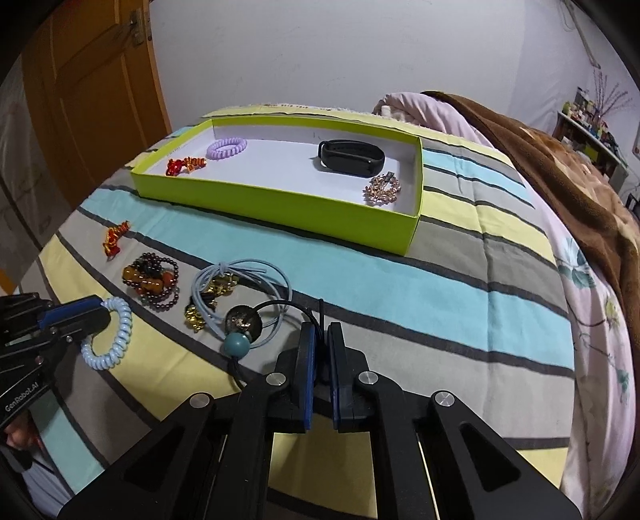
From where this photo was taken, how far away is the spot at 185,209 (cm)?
19.8 centimetres
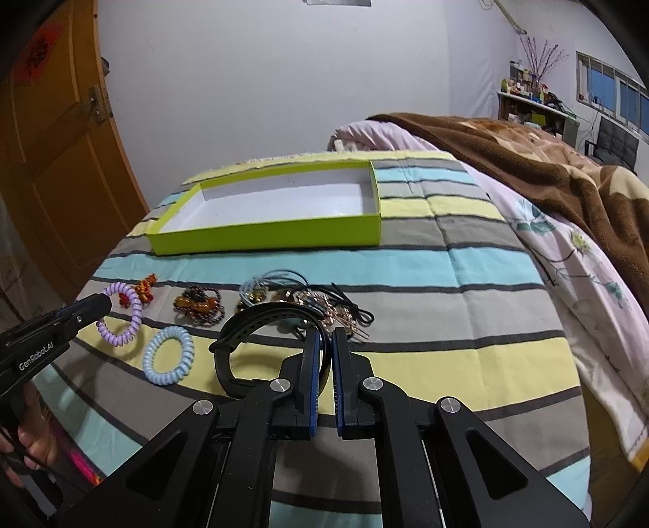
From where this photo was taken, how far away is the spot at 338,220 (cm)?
21.8 centimetres
